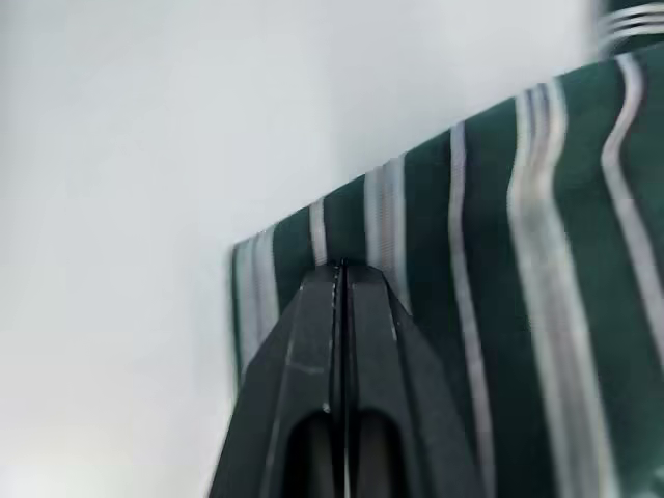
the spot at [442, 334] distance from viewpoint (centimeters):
8.5
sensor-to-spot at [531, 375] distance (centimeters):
7.3
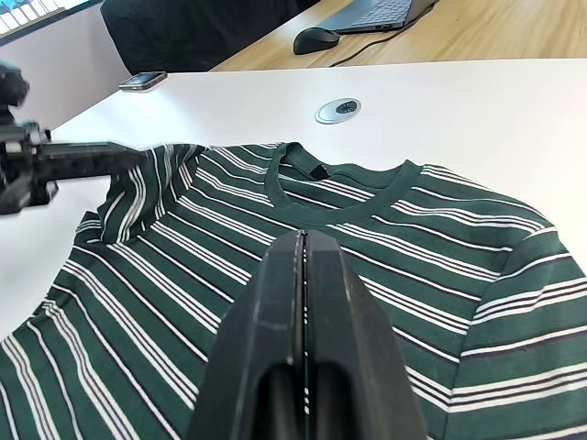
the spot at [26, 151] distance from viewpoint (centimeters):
20.1
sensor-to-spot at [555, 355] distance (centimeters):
13.1
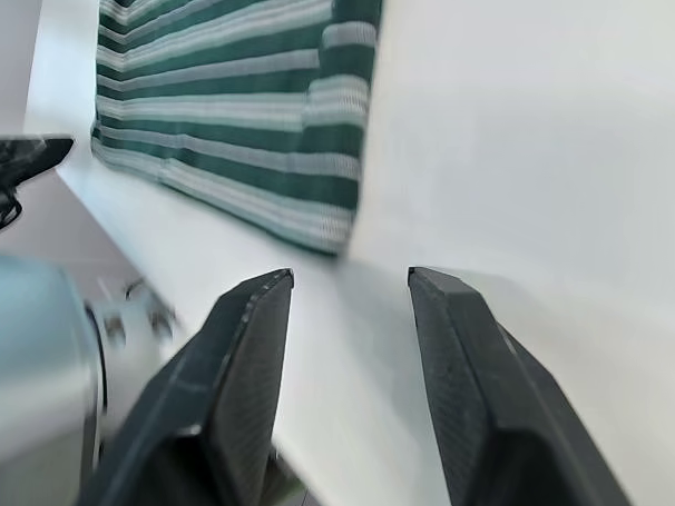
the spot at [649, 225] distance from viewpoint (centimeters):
6.6
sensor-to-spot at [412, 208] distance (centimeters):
10.1
